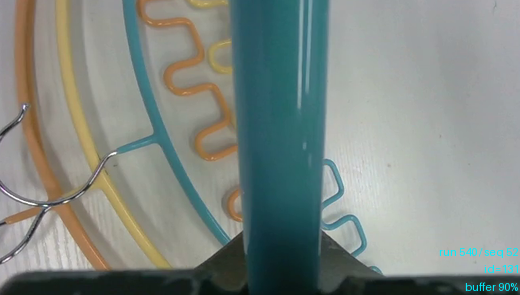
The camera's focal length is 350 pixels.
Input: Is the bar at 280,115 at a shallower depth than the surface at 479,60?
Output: Yes.
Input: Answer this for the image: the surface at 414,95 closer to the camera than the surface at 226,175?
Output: No.
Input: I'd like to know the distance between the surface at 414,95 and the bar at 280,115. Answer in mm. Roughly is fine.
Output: approx 295 millimetres
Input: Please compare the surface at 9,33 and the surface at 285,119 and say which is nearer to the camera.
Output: The surface at 285,119 is closest.
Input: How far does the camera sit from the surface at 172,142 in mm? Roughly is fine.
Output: It's about 233 millimetres away.
